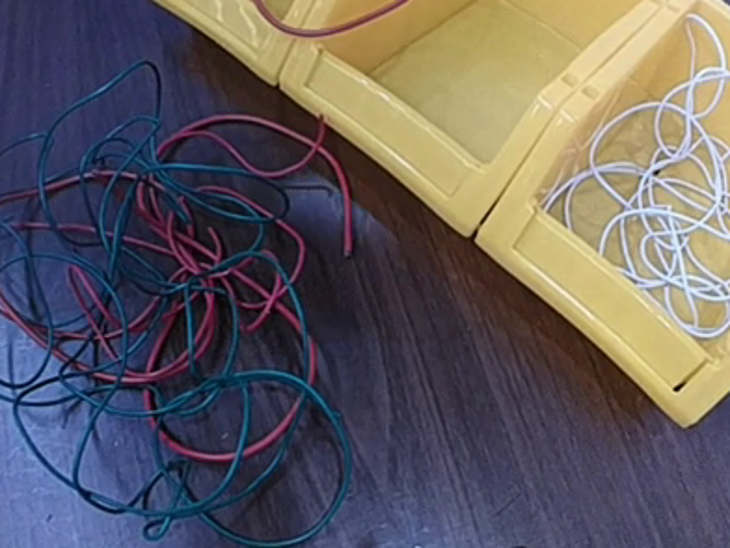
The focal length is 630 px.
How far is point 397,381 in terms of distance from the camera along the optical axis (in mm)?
259

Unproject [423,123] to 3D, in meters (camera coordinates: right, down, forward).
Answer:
(0.025, -0.064, 0.264)

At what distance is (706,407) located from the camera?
218 millimetres

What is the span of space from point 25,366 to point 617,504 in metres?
0.26

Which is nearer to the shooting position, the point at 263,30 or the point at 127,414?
the point at 127,414

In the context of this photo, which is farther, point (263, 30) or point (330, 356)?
point (263, 30)

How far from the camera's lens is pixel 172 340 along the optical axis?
0.860 feet

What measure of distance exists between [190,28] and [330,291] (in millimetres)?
193

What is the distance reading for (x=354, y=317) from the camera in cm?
27.1

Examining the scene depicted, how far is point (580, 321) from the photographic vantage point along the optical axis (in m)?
0.24

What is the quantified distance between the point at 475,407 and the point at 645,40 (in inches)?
6.91

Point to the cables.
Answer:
(151, 295)

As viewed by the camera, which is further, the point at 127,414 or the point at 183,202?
the point at 183,202

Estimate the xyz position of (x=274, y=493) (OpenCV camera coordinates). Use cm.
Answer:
(-3.4, 8.6, 23.5)

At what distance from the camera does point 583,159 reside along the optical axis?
11.43 inches

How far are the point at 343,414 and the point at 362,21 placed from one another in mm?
179

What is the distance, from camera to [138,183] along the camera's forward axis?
294mm

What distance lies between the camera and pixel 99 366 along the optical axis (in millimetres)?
251
